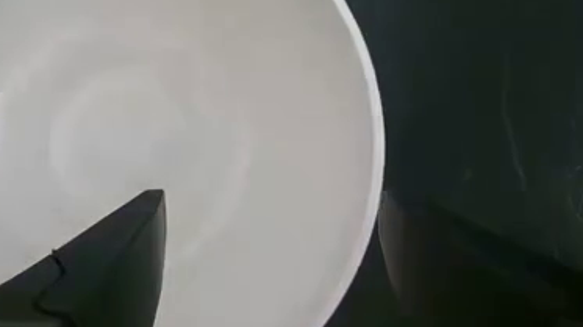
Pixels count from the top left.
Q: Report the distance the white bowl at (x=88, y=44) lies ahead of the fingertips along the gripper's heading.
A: approx. 10.8 cm
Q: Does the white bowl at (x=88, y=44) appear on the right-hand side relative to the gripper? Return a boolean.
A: false
